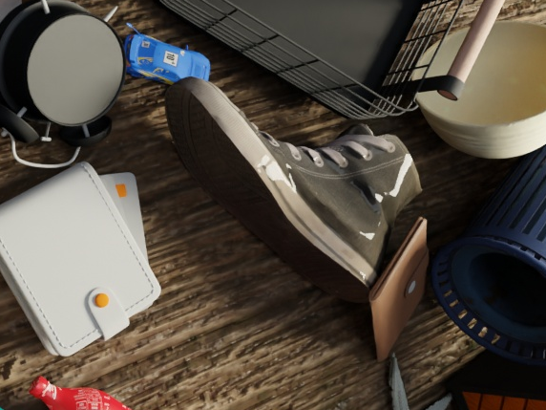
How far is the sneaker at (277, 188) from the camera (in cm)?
69.5
